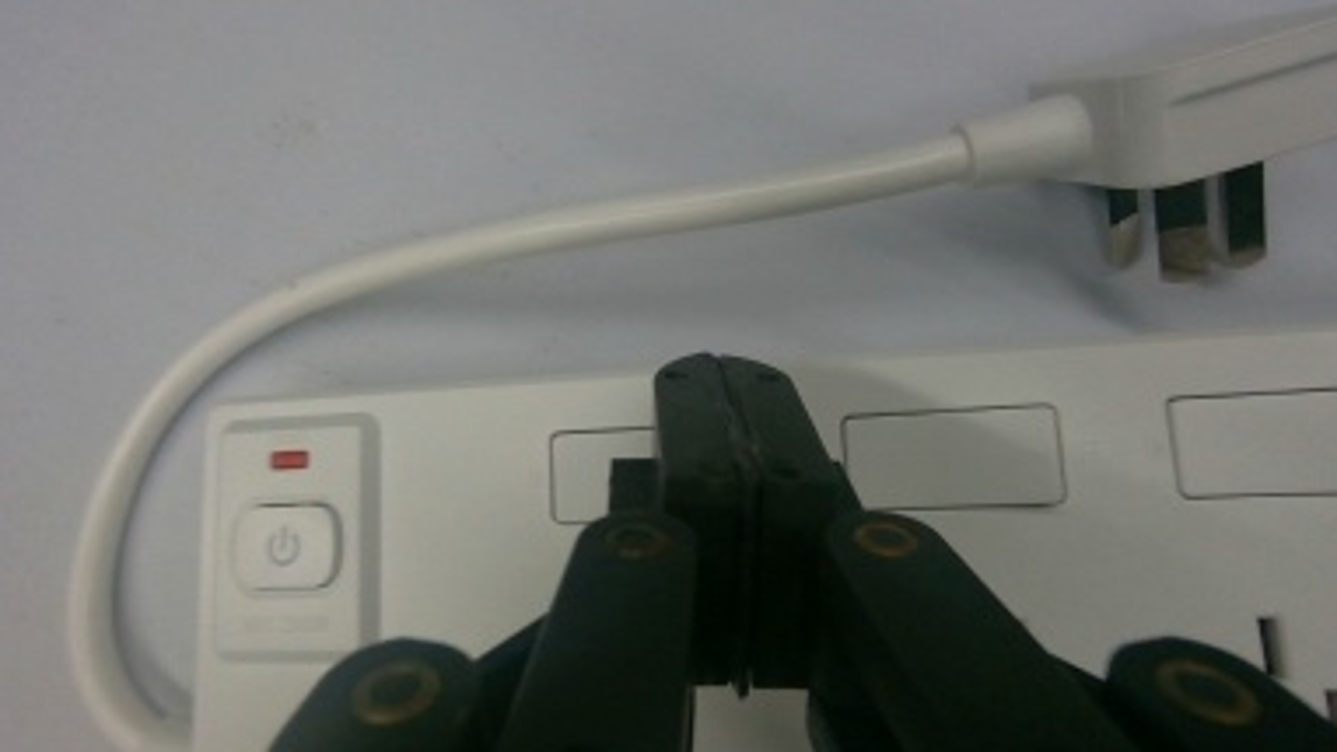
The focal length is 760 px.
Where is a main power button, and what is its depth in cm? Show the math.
Pixel: (288, 540)
Endpoints: (287, 505), (287, 589)
Span in the image = 589 - 505 = 84 px
True span ≈ 1.3 cm
Depth = focal length × true span / span in the image = 760 × 1.3 / 84 = 11.8 cm
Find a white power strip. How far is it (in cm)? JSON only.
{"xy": [1149, 477], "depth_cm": 10.2}
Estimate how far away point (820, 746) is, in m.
0.072
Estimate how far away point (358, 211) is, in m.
0.159
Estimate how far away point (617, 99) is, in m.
0.151
